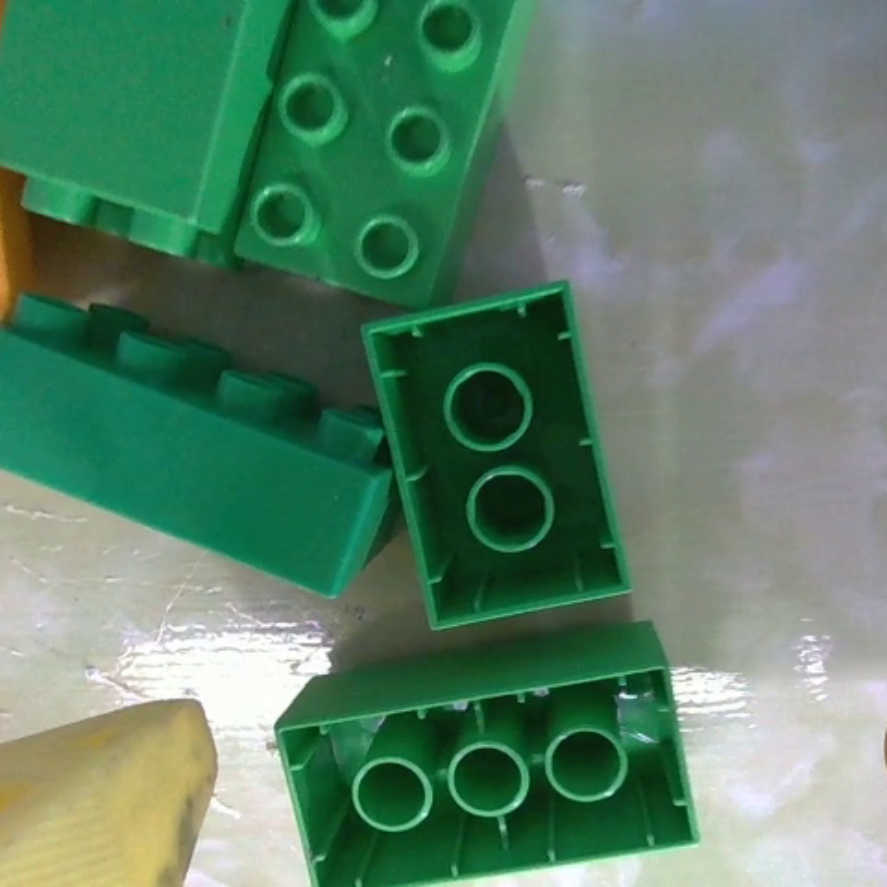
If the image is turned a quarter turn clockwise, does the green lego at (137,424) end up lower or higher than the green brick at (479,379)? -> Higher.
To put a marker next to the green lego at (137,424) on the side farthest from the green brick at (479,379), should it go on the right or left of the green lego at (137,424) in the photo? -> Left.
